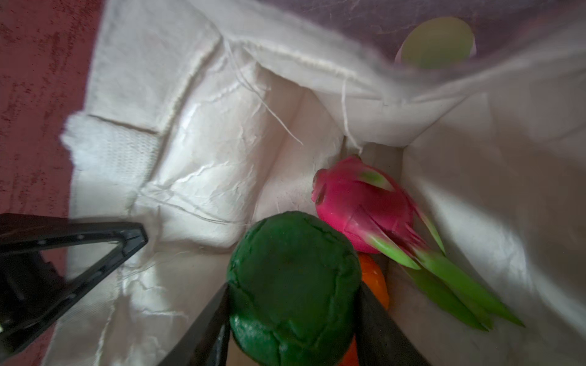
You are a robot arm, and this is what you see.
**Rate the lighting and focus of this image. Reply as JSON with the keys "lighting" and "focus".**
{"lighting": "dim, with darker edges", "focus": "fairly clear in the middle, blurry on the nearest bag edge"}

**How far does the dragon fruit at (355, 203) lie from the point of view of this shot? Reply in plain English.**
About 7.5 inches from the camera.

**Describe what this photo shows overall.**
The view looks down into a pale cloth bag holding a pink dragon fruit with green leafy tips and an orange-red item partly hidden below it. A rounded dark green object is held by dark gripper fingers in the foreground. A reddish surface shows at the left, beside a black angular part.

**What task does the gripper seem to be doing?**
It seems to be putting a green item into a cloth bag or taking it out.

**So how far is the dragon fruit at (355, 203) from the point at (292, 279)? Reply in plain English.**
Just about 4.8 inches.

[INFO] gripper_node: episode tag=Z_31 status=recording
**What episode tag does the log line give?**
The log line gives the episode tag as Z_31.

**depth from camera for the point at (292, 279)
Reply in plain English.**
The depth is 3.3 inches.

